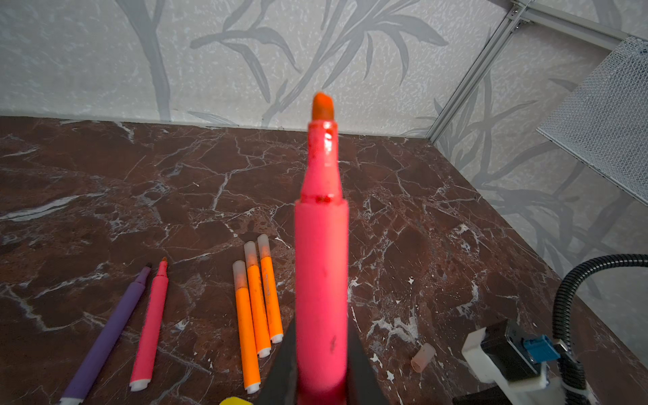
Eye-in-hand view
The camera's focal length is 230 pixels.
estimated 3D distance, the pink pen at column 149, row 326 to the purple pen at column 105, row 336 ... 3 cm
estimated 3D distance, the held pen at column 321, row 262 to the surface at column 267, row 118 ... 55 cm
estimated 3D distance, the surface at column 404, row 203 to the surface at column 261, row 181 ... 31 cm
